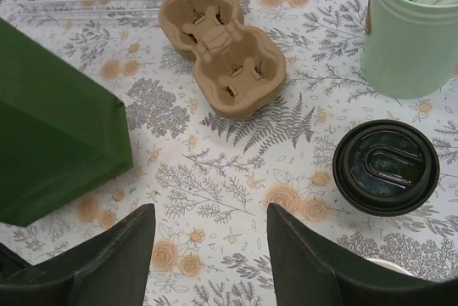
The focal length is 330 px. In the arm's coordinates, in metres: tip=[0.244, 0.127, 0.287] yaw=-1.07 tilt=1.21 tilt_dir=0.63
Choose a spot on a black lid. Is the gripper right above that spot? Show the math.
Black lid: at (385, 160)
Where the gripper would land: (286, 251)
Error right in the picture ≈ 0.104 m
Error up in the picture ≈ 0.070 m
Picture right, in the arm's axes = (cos(yaw), sin(yaw)) = (cos(-1.07), sin(-1.07)) = (0.480, -0.877)
Picture up, in the arm's axes = (-sin(yaw), cos(yaw)) = (0.877, 0.480)
Move = error right · picture right + error up · picture up = 0.104 · (0.480, -0.877) + 0.070 · (0.877, 0.480) = (0.111, -0.058) m
New position = tip + move = (0.244, 0.127) + (0.111, -0.058) = (0.355, 0.069) m
Length of the move = √(0.111² + (-0.058)²) = 0.125 m
Lined up (within 0.02 m)? 0.125 ≥ 0.02, so no
